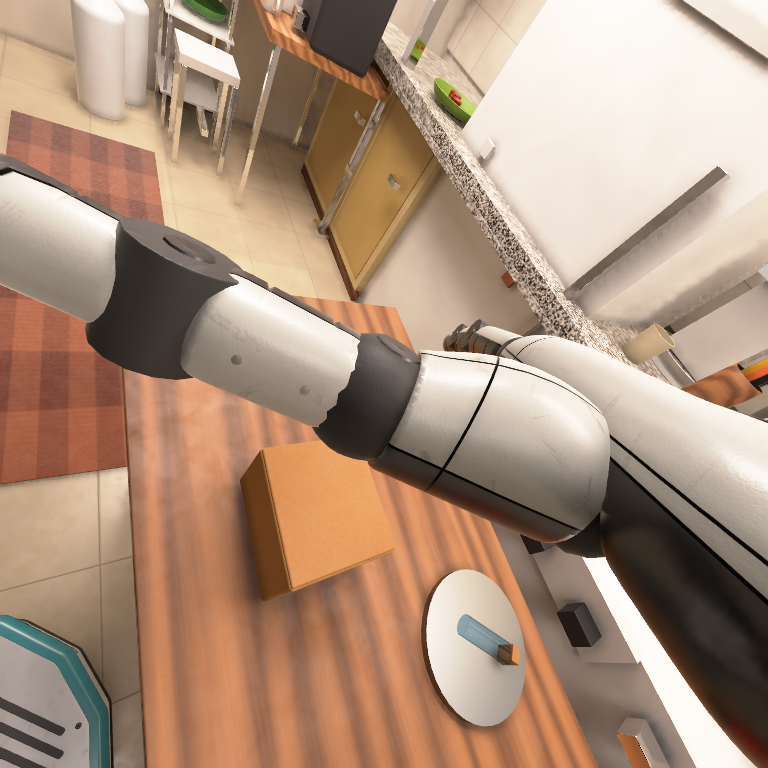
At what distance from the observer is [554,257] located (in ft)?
3.70

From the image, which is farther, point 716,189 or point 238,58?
point 238,58

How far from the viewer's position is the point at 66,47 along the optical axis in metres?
1.80

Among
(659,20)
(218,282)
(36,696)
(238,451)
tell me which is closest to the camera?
(218,282)

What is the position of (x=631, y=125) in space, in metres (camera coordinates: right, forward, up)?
(0.648, 0.952, 0.677)

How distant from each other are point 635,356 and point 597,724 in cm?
85.9

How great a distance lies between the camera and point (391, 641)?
44.2 cm

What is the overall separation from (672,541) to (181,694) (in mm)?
432

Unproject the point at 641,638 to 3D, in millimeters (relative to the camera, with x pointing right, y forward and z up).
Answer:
(398, 563, -394)

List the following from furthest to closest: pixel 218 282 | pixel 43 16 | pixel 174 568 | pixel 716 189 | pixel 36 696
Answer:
1. pixel 43 16
2. pixel 716 189
3. pixel 36 696
4. pixel 174 568
5. pixel 218 282

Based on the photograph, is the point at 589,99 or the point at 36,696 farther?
the point at 589,99

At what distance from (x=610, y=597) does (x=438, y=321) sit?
1.14 m

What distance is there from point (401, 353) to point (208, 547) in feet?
1.35

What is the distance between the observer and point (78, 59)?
157.2 centimetres

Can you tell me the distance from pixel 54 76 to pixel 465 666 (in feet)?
9.09

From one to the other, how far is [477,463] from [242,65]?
112.22 inches

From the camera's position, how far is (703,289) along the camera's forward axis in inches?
46.68

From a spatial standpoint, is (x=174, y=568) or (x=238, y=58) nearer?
(x=174, y=568)

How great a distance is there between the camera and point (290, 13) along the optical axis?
1476 millimetres

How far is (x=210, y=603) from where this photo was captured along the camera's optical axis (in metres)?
0.37

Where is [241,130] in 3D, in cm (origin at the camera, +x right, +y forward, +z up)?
(-90.4, 230.9, 160.9)

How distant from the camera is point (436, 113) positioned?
1.40 metres

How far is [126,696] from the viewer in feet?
2.73
